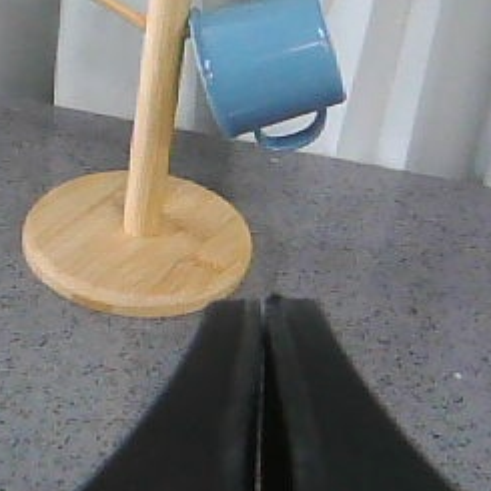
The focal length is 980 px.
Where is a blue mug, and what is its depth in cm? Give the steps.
Position in the image: (263, 51)
Opposite edges: (205, 89), (335, 56)
Size in pixels = √((335 − 205)² + (89 − 56)²) = 134 px
Actual size ≈ 6.8 cm
Depth = focal length × actual size ÷ size in pixels = 980 × 6.8 ÷ 134 = 49.7 cm
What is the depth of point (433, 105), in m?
0.689
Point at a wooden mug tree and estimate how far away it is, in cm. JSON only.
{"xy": [135, 241], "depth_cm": 55.6}
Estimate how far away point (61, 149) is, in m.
0.653
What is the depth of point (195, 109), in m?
0.709
